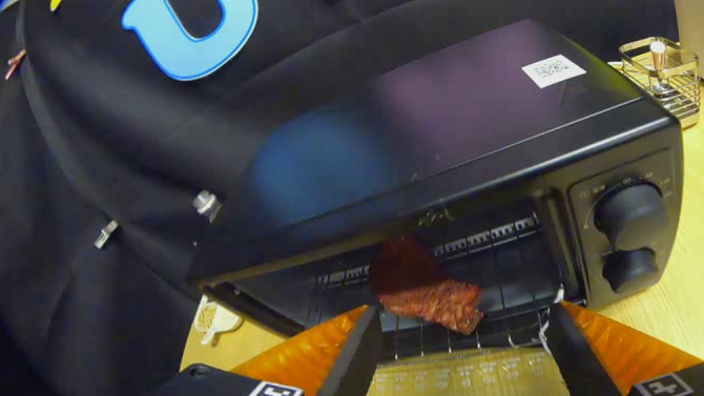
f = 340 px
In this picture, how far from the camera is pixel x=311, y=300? That's 30.7cm.
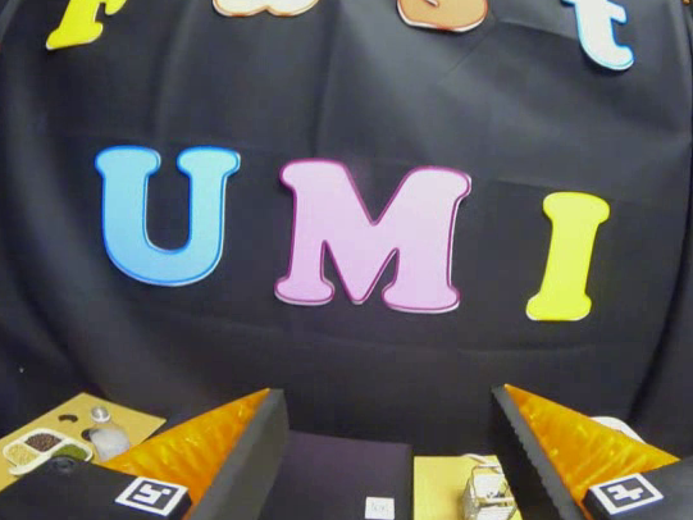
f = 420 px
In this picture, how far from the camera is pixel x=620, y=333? That's 76.4cm.
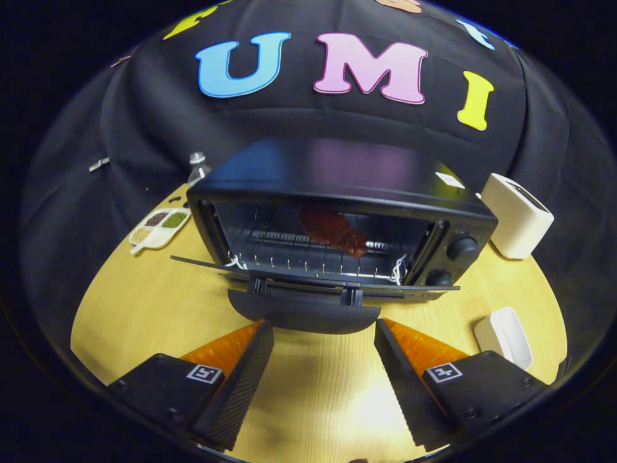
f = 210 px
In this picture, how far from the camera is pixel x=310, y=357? That's 21.1cm.
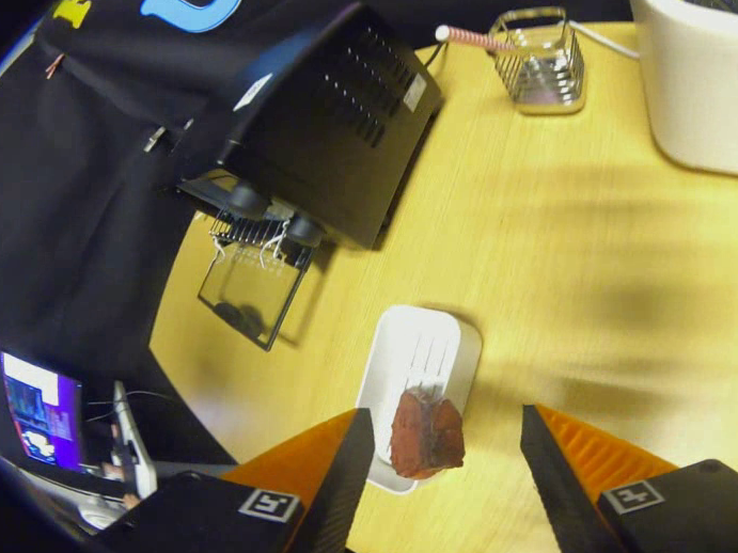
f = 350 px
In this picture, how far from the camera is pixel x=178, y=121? That's 103.3cm.
